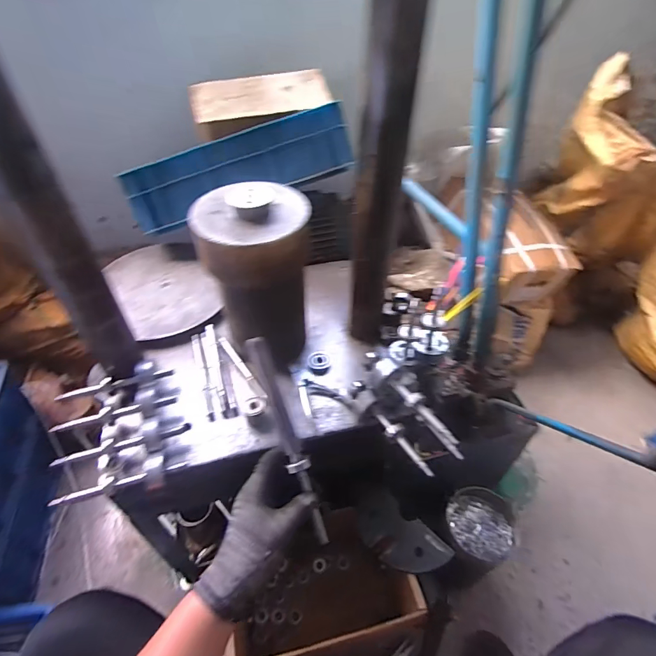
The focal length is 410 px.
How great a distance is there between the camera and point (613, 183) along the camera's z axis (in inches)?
36.98

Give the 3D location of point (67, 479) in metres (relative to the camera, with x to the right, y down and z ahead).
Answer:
(-0.596, 0.348, 0.950)

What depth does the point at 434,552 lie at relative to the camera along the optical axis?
2.319ft

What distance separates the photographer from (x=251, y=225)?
0.52 m

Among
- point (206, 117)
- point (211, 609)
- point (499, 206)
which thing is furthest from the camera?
point (206, 117)

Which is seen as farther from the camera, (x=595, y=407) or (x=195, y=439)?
(x=595, y=407)

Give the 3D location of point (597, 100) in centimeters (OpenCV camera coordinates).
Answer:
(59.3, -49.9, 91.1)

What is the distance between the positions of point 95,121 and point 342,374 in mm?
756

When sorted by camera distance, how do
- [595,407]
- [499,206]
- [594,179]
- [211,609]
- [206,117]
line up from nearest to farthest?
[211,609] < [499,206] < [206,117] < [594,179] < [595,407]

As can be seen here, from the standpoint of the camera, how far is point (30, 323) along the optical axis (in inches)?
38.43

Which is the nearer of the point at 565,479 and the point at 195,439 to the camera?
the point at 195,439

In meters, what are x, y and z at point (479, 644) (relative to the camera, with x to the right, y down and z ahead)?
(0.284, 0.595, 0.780)

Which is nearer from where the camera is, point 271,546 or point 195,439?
point 271,546

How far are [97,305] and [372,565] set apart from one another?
26.84 inches

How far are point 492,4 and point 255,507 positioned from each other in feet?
2.10

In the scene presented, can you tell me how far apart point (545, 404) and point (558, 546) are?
0.40 metres

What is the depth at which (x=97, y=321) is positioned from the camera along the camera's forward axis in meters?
0.56

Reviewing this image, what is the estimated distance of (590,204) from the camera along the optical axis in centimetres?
106.7

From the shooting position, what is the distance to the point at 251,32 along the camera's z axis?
1.08m

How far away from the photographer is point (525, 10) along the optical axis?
1079 millimetres

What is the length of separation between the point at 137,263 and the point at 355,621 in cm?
78.9

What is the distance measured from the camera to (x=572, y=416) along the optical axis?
1153 mm

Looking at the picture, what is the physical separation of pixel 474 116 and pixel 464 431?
1.860ft
